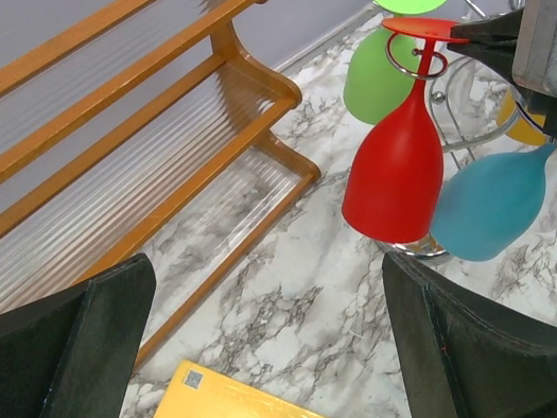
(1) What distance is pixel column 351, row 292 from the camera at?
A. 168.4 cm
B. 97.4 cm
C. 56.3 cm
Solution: C
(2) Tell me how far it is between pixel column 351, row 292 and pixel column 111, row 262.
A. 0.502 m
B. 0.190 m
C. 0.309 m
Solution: C
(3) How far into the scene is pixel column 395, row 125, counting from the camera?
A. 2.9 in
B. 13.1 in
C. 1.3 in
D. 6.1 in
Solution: B
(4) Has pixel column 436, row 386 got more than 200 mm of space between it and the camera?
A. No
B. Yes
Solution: A
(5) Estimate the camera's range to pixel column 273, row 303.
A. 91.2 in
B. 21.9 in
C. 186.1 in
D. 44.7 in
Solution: B
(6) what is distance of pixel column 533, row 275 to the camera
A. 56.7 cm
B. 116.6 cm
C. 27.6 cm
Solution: A
